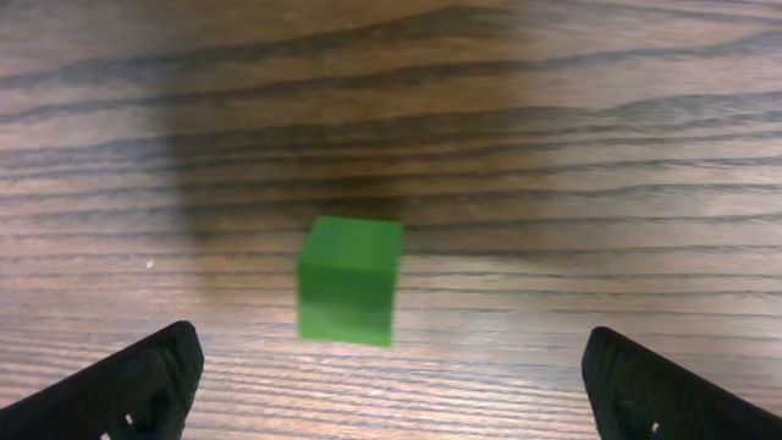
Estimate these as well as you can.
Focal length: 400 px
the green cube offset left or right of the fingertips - left: 0.4 in
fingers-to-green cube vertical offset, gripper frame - up: 0.7 in
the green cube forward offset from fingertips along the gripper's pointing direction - 0.5 in
